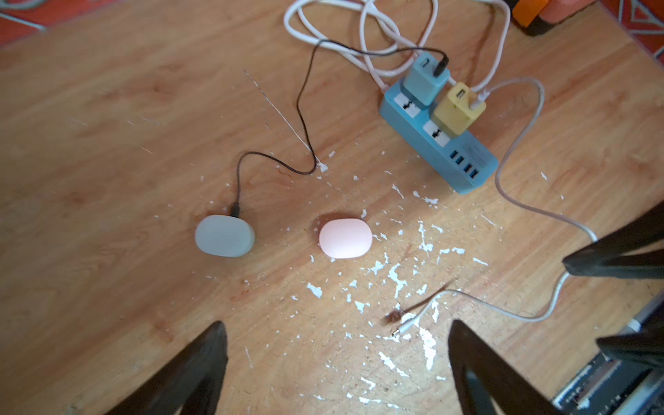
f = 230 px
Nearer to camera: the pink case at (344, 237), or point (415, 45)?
Pretty sure it's the pink case at (344, 237).
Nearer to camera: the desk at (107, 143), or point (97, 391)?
Pretty sure it's point (97, 391).
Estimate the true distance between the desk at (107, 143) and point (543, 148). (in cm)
About 57.5 centimetres, straight-line.
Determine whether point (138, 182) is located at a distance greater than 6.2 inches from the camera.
yes
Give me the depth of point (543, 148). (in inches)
The camera is 12.6 inches from point (543, 148).
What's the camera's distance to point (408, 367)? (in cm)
Roughly 25.2 centimetres from the viewpoint.
